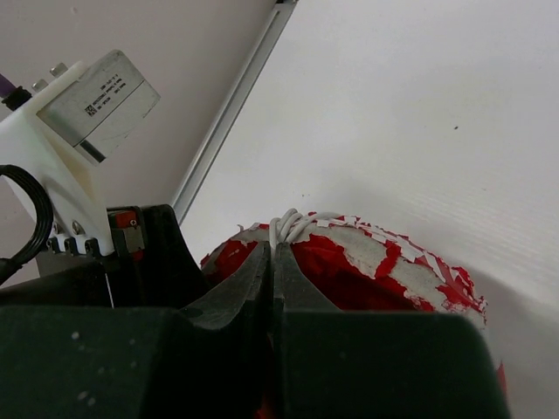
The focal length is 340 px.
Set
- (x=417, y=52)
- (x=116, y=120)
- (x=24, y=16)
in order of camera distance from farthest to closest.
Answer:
(x=24, y=16), (x=417, y=52), (x=116, y=120)

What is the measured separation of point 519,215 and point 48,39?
1.438 feet

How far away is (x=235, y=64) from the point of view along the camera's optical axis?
1.545 ft

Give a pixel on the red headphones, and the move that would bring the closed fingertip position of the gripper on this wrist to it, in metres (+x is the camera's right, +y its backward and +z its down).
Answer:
(376, 271), offset (0.043, 0.007, 0.007)

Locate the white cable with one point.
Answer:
(297,223)

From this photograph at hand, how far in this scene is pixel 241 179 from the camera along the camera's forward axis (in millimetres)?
367

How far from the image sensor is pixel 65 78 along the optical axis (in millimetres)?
117

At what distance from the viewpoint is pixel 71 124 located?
0.390 feet

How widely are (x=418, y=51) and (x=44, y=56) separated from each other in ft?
1.181

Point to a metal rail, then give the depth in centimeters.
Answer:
[231,113], 41.6 centimeters

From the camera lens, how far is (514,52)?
0.233m

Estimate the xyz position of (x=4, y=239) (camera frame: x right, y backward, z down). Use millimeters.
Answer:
(-320, -383, 37)

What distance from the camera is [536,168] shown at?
20.6 centimetres

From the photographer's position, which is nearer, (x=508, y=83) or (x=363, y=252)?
(x=363, y=252)

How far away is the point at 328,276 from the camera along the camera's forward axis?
0.152m

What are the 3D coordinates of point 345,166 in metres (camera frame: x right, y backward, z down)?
(0.049, -0.291, -0.034)

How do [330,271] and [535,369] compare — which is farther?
[535,369]

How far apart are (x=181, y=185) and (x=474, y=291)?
14.36 inches

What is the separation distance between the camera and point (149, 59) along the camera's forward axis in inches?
15.89
